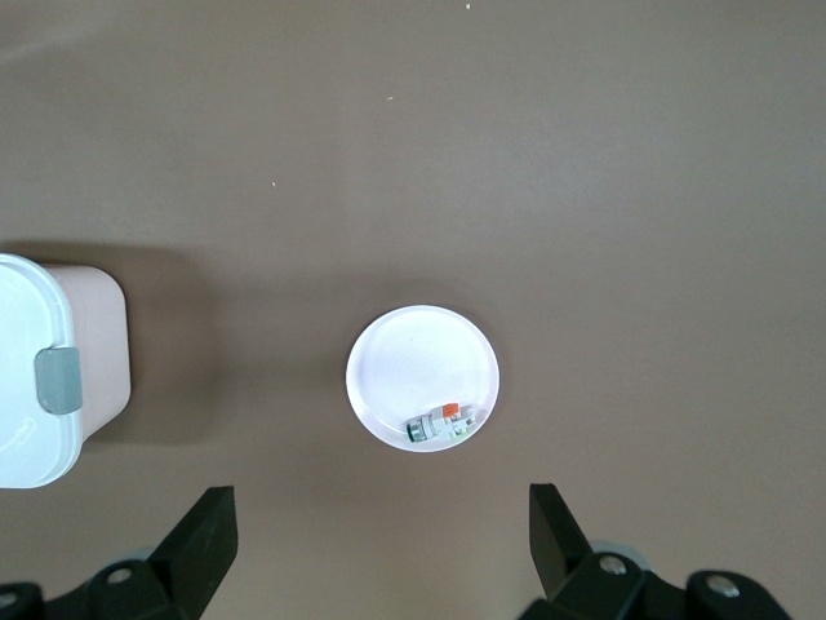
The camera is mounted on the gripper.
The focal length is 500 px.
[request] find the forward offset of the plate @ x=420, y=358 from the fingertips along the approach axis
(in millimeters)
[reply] 446 millimeters
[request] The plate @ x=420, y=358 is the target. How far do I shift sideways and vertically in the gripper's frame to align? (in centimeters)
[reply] right by 2.0 centimeters; down by 4.9 centimeters
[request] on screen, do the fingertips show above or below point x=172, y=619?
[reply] above
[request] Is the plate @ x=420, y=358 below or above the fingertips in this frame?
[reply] above
